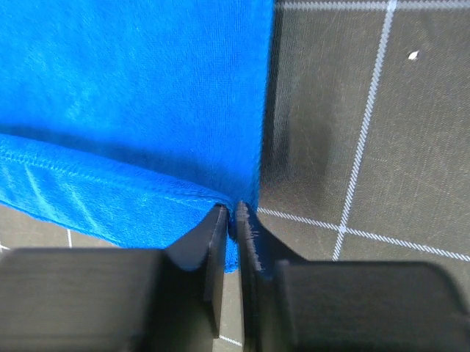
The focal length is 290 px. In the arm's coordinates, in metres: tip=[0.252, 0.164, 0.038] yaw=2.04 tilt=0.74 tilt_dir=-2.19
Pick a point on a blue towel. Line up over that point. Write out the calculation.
Blue towel: pixel (133, 98)
Spot straight below the gripper: (244, 199)
Gap right in the image ~ -0.074 m
Gap up in the image ~ 0.057 m
Image right, in the arm's axes = (cos(yaw), sin(yaw)) = (cos(2.04), sin(2.04)) = (-0.452, 0.892)
Image up, in the arm's axes = (-sin(yaw), cos(yaw)) = (-0.892, -0.452)
Move = gap right * image right + gap up * image up = -0.074 * (-0.452, 0.892) + 0.057 * (-0.892, -0.452) = (-0.017, -0.092) m
Target = tip + move = (0.252, 0.164) + (-0.017, -0.092) = (0.235, 0.072) m
Length of the move = sqrt((-0.017)**2 + (-0.092)**2) = 0.094 m
Lined up before moving (within 0.02 m)? 0.094 >= 0.02, so no
